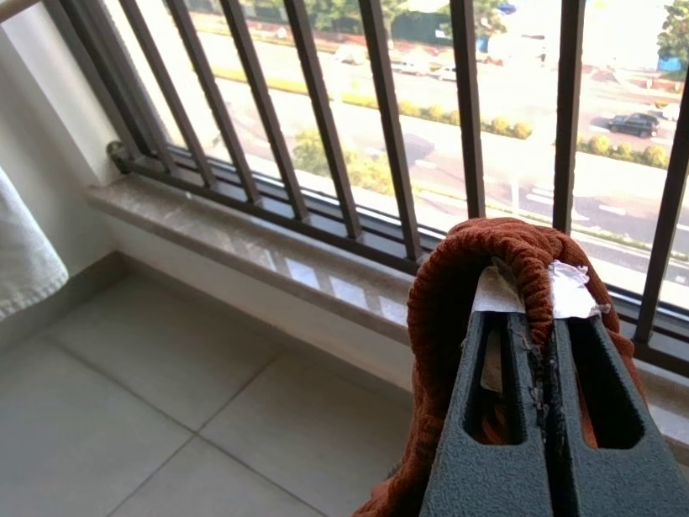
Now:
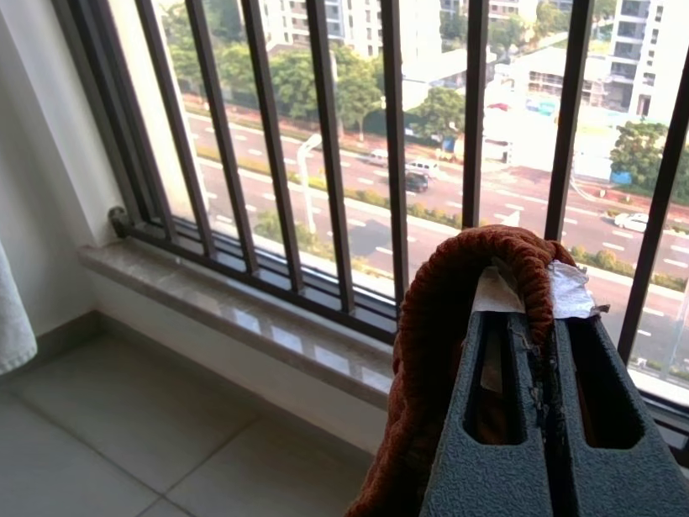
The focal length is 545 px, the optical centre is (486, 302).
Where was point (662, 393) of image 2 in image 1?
out of view
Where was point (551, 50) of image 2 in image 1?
out of view
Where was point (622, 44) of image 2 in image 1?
out of view
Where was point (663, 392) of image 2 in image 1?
out of view
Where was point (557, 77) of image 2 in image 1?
out of view
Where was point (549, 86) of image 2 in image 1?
out of view
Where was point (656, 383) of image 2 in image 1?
out of view
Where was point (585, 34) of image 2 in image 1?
out of view
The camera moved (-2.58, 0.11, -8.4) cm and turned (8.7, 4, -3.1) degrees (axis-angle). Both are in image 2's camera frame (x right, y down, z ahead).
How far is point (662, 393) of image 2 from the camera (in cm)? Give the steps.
Same point in image 1: out of view, so can't triangulate
Depth by eye ≈ 78.0 cm
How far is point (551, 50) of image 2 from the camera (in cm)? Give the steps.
Same point in image 1: out of view, so can't triangulate
Depth by eye ≈ 61.9 cm
